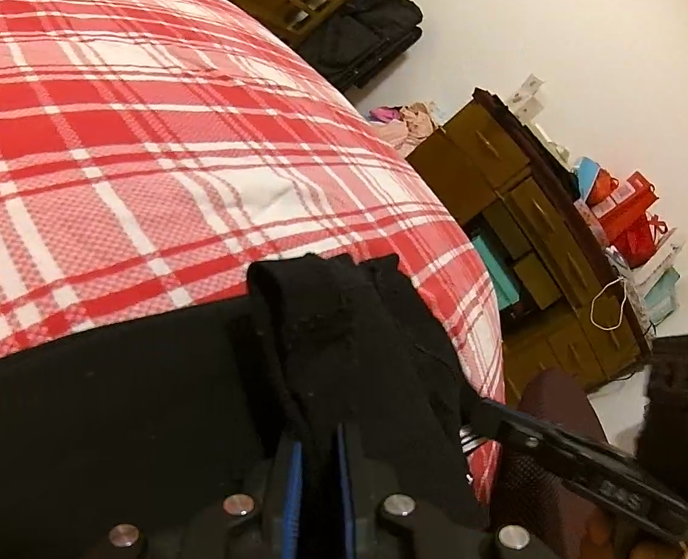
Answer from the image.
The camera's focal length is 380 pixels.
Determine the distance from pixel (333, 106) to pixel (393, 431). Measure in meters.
0.37
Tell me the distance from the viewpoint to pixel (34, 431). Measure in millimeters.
65
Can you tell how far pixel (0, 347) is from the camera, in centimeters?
7
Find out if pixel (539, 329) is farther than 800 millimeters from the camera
Yes
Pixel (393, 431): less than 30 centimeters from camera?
Yes
